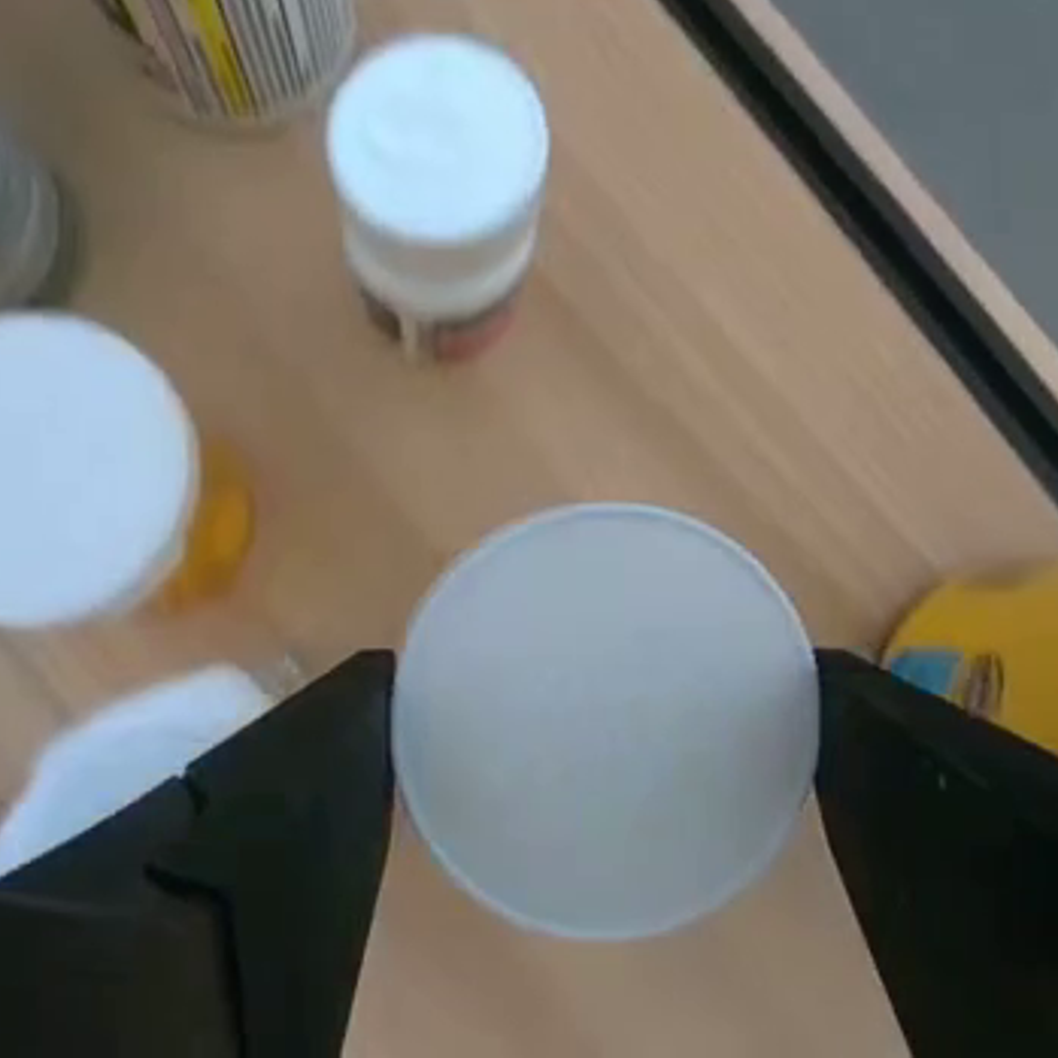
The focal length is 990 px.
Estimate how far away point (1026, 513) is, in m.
0.217
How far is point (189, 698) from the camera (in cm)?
14.0
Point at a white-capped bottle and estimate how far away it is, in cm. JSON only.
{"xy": [604, 716], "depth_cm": 10.0}
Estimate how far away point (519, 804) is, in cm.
9.9
